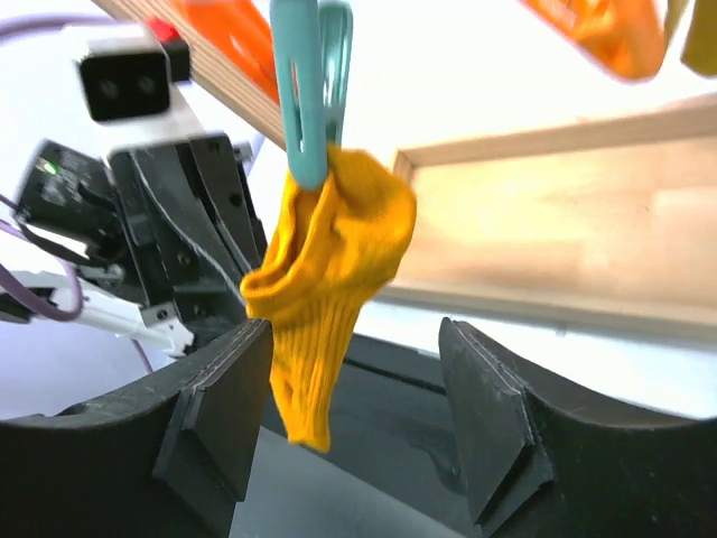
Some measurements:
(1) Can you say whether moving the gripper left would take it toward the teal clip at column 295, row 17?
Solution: Yep
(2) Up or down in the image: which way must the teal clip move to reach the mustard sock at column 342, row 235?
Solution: Down
